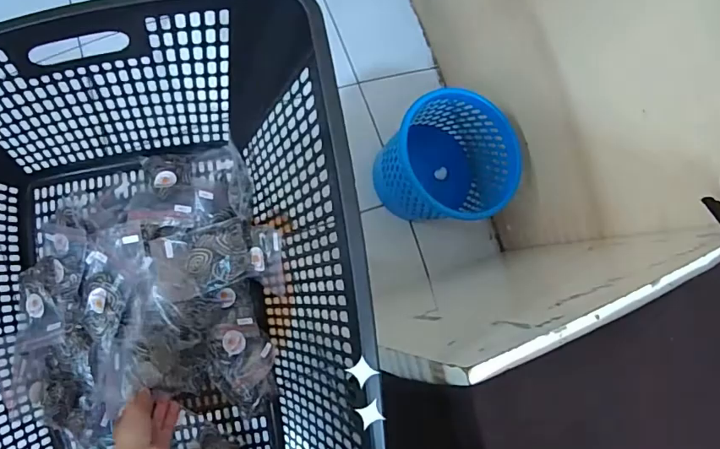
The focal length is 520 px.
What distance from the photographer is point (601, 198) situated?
930mm

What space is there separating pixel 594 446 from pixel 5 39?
667 mm

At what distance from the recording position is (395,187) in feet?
3.62

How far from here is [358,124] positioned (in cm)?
127.3

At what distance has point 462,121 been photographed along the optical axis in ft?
3.58

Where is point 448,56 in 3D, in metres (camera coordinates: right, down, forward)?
(0.225, -0.429, 1.263)

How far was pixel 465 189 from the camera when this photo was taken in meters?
1.23

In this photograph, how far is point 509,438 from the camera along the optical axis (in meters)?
0.40

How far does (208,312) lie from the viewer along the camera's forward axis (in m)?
0.60

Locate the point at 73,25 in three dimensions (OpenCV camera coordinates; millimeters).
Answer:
(-246, -188, 389)

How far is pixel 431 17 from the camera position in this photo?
1262 mm

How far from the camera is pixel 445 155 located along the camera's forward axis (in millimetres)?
1282

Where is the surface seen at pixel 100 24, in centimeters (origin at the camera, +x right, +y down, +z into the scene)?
(-22.2, -18.7, 39.7)
